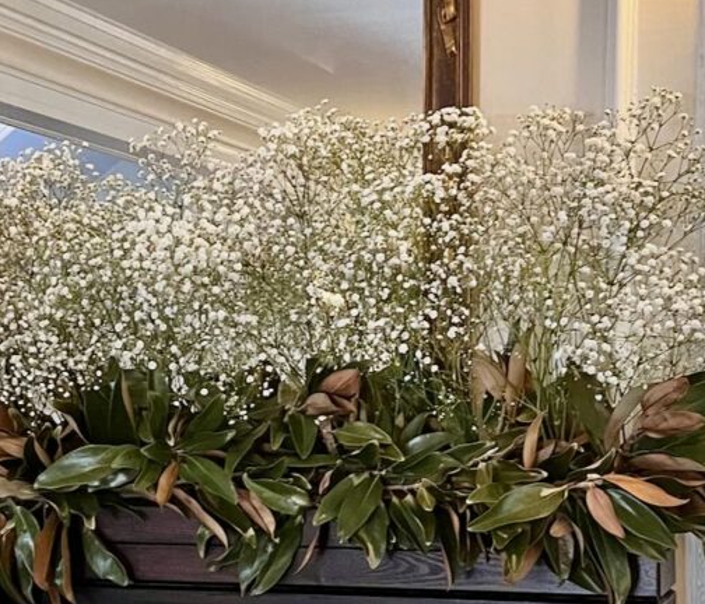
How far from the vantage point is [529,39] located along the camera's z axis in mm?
2028

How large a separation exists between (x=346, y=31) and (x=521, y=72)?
0.82 ft

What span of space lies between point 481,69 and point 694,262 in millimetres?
415

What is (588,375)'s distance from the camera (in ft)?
5.65

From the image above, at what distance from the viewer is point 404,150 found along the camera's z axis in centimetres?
184

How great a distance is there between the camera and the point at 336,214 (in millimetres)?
1788

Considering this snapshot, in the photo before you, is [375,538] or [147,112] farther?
[147,112]

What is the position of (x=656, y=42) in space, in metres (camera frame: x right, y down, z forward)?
(0.40, -0.34, 1.96)

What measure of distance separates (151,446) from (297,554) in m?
0.22

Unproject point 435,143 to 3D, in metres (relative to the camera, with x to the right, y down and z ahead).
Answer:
(0.10, -0.19, 1.79)

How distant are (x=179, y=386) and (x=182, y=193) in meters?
0.25

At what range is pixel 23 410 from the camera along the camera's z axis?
1881 millimetres

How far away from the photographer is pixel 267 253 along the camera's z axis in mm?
1780

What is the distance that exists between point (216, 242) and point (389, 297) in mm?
222

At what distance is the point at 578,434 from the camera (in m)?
1.70

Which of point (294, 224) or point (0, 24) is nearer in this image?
point (294, 224)

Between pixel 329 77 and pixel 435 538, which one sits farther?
pixel 329 77

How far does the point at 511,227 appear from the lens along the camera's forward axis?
179 centimetres

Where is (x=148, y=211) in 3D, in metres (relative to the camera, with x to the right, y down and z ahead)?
(-0.26, -0.11, 1.81)

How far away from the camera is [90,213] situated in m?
1.87

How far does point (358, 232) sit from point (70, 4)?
27.7 inches
